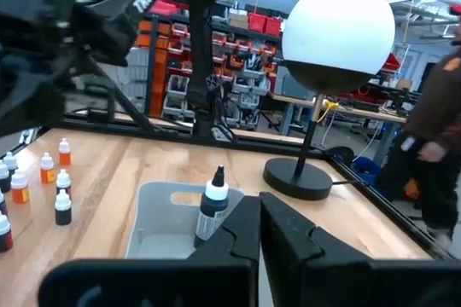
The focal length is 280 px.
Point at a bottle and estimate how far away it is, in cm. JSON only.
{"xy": [214, 200], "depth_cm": 32.9}
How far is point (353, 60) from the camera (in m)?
0.460
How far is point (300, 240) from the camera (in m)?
0.067
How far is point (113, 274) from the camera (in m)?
0.035
